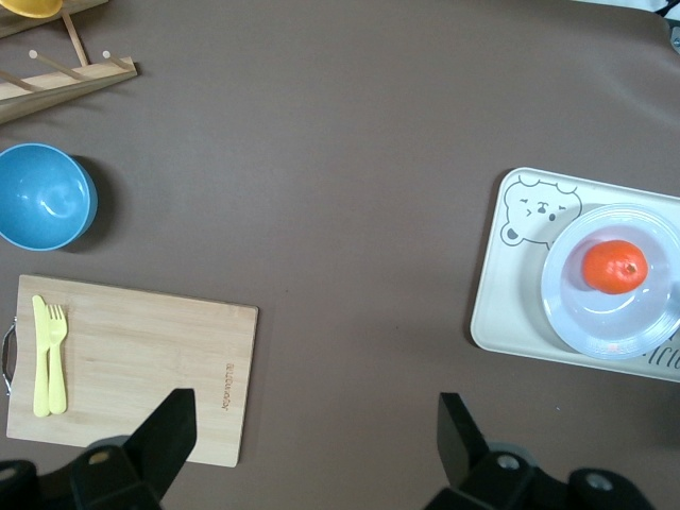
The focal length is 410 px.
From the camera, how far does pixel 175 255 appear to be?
0.579 m

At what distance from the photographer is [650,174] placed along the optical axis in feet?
1.950

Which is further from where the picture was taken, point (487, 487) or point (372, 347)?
point (372, 347)

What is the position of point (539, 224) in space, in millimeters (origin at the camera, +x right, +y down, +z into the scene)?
(283, -50, 592)

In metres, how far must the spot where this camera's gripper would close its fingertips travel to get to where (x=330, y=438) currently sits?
0.490

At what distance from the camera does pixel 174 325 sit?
1.879 feet

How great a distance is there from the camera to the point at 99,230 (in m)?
0.573

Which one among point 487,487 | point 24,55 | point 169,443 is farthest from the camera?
point 24,55

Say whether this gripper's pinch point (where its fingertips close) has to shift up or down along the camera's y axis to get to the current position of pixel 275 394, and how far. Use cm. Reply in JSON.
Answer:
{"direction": "down", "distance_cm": 13.5}

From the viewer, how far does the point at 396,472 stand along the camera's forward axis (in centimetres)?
61.8

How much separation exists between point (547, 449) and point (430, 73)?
58.3 centimetres

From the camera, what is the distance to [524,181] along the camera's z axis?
58.6 cm

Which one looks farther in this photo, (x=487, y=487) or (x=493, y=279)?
(x=493, y=279)

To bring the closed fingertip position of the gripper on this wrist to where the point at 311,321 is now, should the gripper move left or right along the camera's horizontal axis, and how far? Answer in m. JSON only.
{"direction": "left", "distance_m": 0.035}

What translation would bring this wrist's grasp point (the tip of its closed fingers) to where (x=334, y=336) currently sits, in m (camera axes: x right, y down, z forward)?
(-0.003, 0.049, 0.433)

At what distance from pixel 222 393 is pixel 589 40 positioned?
0.720 meters

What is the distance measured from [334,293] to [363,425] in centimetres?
20.3

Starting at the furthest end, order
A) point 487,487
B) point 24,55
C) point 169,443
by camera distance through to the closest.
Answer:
point 24,55 → point 169,443 → point 487,487

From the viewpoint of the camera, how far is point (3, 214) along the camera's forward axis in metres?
0.526

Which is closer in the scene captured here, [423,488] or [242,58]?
[242,58]

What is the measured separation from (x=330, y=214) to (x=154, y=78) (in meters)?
0.304

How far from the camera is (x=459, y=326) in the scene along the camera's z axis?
603 millimetres

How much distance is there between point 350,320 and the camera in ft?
1.957

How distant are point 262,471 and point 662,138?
76.1 centimetres

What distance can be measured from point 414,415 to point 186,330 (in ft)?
1.161

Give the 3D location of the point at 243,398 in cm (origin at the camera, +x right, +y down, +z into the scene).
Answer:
(-14.2, 19.9, 58.6)

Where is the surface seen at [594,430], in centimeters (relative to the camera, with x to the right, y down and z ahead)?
(38.3, 26.2, 62.3)
